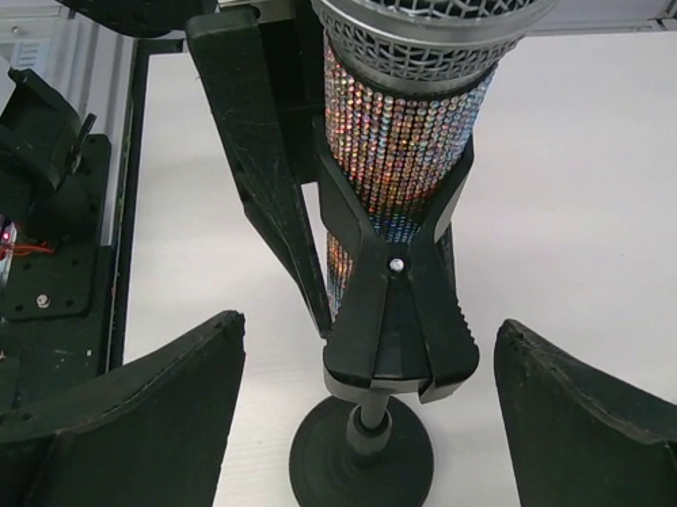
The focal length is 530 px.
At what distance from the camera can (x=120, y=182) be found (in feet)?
1.78

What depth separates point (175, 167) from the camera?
0.55 meters

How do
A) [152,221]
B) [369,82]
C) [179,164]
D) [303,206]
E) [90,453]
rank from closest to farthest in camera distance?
[90,453] < [369,82] < [303,206] < [152,221] < [179,164]

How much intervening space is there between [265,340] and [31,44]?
1.507 ft

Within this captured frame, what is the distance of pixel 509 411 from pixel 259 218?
5.29 inches

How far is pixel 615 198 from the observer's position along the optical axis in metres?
0.53

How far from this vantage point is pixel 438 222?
145 mm

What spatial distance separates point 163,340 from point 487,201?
1.078ft

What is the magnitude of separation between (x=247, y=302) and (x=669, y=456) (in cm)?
43.0

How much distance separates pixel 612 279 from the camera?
1.572 feet

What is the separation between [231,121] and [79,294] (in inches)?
13.59

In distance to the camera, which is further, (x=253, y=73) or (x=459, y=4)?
(x=253, y=73)

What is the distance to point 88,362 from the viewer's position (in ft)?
1.46

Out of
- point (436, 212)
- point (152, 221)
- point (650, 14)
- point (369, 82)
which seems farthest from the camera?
point (650, 14)

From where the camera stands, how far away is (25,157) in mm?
386

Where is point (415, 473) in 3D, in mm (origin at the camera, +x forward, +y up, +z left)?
(389, -165, -58)

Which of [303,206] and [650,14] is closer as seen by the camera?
[303,206]

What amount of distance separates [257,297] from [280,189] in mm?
286

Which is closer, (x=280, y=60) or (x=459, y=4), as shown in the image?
(x=459, y=4)

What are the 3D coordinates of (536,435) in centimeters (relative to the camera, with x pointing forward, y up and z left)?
(10.6, -3.8, -4.1)

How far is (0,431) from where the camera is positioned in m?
0.07

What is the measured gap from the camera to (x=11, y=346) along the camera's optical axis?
1.471 ft

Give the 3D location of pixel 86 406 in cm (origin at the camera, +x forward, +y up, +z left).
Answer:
(8.5, -2.4, 3.9)
